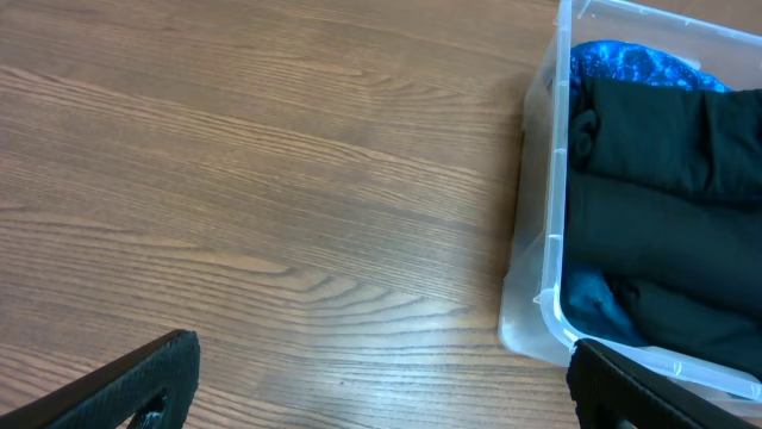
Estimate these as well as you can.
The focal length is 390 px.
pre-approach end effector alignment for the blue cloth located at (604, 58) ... Right: 22.3 cm and up: 4.4 cm.
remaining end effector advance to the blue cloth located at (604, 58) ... 34.7 cm.
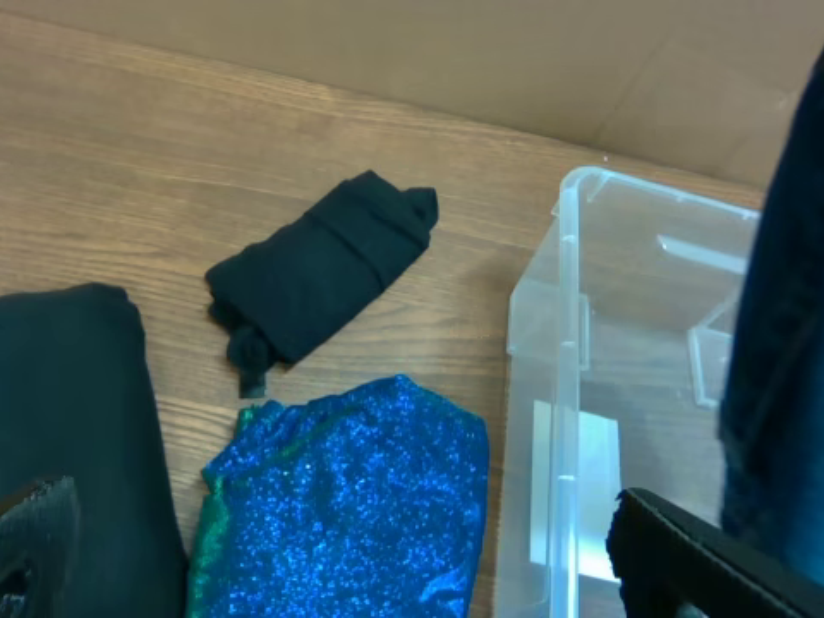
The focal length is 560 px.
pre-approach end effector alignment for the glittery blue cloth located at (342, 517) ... Right: 0.0 cm and down: 17.6 cm.
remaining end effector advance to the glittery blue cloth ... 16.5 cm.
